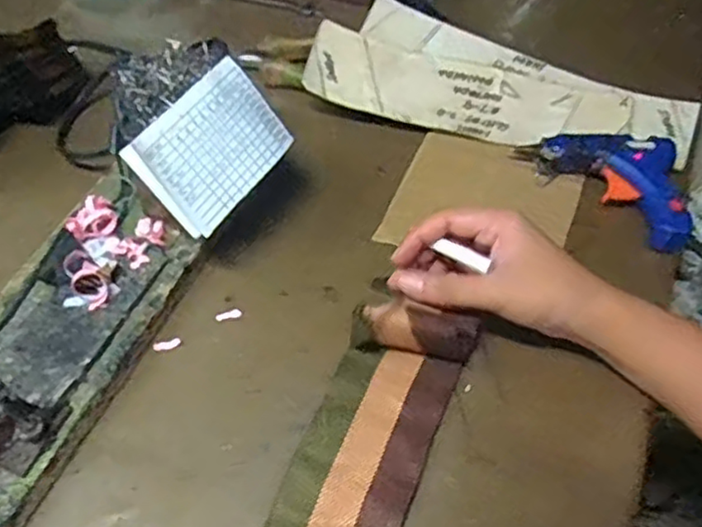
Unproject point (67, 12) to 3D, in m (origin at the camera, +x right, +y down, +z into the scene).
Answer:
(-0.295, -0.254, 0.719)

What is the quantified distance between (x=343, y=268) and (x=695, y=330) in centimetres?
23.2

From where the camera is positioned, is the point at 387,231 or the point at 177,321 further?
the point at 387,231

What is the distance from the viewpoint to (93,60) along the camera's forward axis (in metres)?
0.647

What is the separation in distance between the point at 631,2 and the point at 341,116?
1.152 ft

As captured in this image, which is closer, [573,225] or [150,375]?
[150,375]

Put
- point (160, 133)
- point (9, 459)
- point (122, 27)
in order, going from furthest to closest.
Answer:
point (122, 27) > point (160, 133) > point (9, 459)

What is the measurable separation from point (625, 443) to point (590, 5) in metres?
0.510

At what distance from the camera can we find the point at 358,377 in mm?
428

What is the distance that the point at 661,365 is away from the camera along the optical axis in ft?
1.307

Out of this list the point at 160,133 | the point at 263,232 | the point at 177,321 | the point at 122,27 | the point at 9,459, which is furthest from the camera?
the point at 122,27

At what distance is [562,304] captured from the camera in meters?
0.403

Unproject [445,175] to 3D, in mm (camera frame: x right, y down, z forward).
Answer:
(76, -68, 563)

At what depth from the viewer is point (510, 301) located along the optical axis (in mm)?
407

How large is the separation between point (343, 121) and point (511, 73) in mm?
155

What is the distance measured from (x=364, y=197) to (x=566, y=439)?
0.242 meters

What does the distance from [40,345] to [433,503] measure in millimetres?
269

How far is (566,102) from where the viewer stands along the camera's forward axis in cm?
60.4

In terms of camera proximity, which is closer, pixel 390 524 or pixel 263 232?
pixel 390 524

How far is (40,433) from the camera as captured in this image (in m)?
0.367

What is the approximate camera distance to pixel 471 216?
1.378ft

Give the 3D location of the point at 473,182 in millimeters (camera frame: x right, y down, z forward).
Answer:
(98, -61, 558)

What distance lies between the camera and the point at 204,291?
47.7cm
